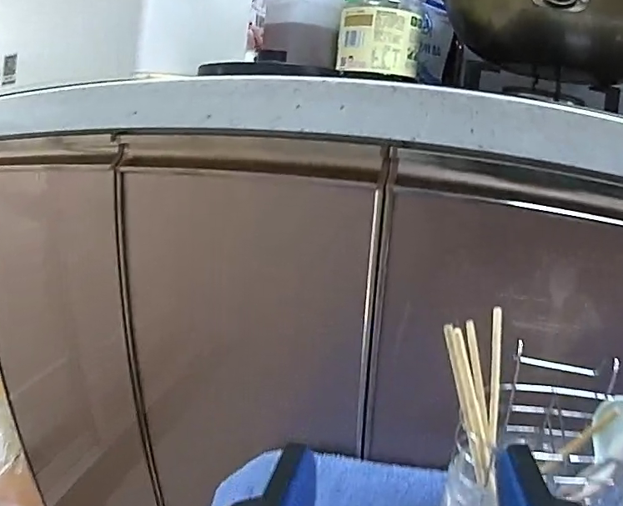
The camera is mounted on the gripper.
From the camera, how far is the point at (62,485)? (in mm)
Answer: 648mm
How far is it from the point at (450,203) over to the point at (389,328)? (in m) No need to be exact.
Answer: 0.12m
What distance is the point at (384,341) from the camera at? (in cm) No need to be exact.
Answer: 43cm
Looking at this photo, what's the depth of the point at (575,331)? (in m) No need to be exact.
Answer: 0.38m
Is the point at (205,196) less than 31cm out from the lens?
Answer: No
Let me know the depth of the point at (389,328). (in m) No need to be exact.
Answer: 0.43m
